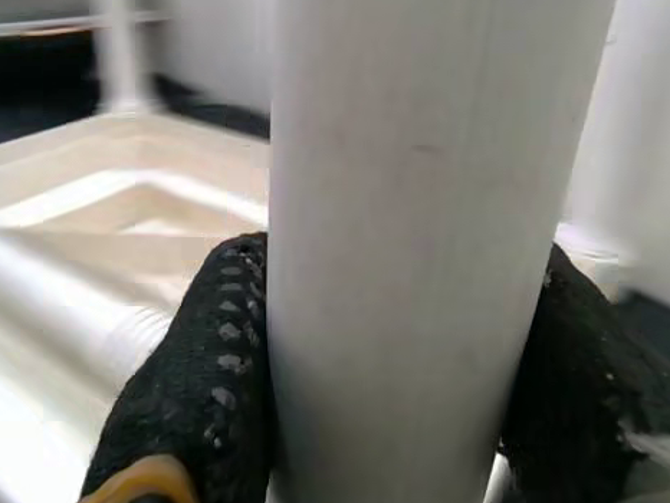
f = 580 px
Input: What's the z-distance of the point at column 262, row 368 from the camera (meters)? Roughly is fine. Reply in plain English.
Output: 0.07 meters from the camera.
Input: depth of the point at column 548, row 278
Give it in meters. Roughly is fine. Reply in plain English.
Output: Depth: 0.07 meters.
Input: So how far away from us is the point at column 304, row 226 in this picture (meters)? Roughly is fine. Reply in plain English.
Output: Roughly 0.06 meters.
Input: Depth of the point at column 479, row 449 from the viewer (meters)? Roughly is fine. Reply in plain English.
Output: 0.07 meters from the camera.
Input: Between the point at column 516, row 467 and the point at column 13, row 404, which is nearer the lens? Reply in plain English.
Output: Going with the point at column 516, row 467.
